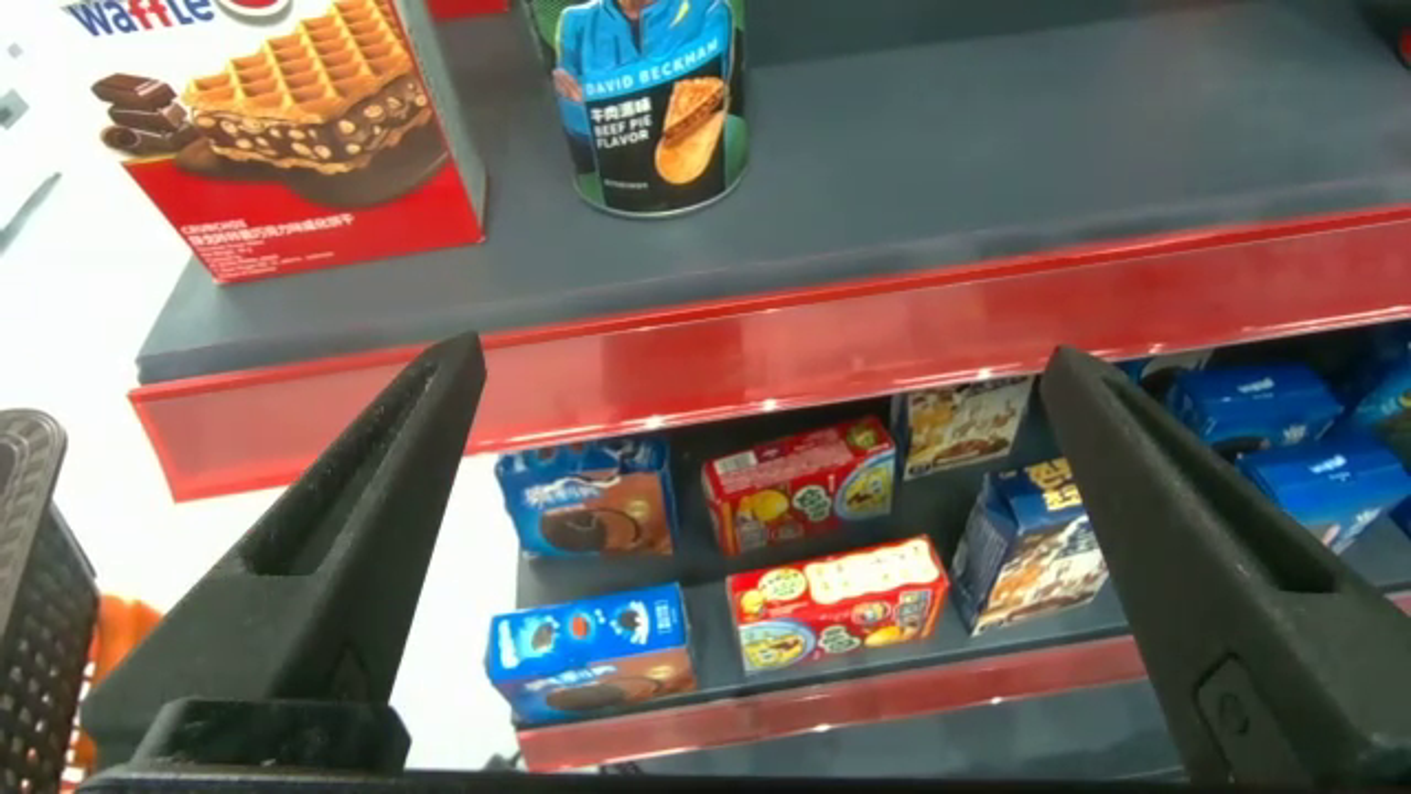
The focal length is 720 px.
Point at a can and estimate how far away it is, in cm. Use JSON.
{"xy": [644, 56], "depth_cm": 20.3}
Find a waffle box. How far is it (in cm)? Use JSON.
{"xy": [261, 102], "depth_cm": 19.3}
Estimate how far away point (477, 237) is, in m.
0.240
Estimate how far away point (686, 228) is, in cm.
23.9
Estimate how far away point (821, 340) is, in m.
0.225
